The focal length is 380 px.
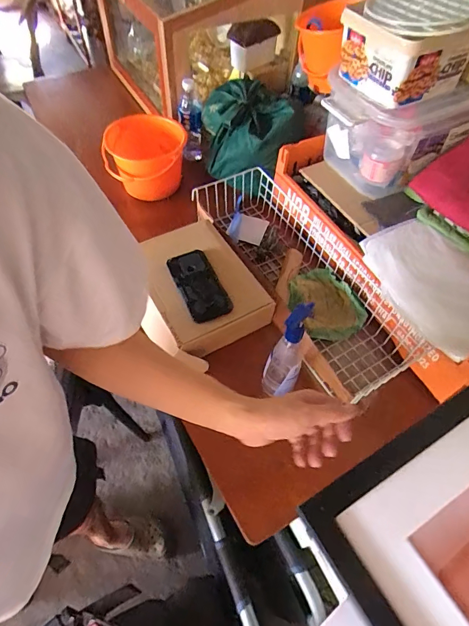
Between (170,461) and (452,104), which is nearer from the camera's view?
(452,104)

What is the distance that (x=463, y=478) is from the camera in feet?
1.287

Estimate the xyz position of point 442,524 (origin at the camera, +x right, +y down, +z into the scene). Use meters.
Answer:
(0.201, 0.204, 0.372)

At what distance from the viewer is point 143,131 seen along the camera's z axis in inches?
36.77

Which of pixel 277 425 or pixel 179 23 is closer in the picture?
pixel 277 425

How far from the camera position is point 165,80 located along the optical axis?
3.150ft

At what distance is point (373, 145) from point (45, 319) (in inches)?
28.69

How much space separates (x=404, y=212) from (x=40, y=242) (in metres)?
0.746

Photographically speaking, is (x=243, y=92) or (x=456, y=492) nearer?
(x=456, y=492)

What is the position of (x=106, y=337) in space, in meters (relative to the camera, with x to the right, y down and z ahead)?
(-0.127, 0.024, 0.381)

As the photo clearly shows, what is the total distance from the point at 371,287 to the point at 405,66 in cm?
38.0

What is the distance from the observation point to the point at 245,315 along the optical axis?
27.64 inches

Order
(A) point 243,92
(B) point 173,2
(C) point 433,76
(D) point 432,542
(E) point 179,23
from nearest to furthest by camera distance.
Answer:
(D) point 432,542
(C) point 433,76
(E) point 179,23
(A) point 243,92
(B) point 173,2

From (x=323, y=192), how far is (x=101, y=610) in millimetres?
1005

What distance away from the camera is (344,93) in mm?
777

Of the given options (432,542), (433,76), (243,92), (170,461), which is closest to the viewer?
(432,542)

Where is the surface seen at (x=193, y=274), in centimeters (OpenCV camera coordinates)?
(-8.0, -7.4, 75.0)

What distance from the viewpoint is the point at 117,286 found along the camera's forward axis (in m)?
0.351

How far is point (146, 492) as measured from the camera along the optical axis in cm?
129.6

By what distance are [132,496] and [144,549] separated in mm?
177

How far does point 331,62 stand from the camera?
785 mm

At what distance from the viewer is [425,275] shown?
71.6 cm

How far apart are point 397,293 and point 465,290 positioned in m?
0.112
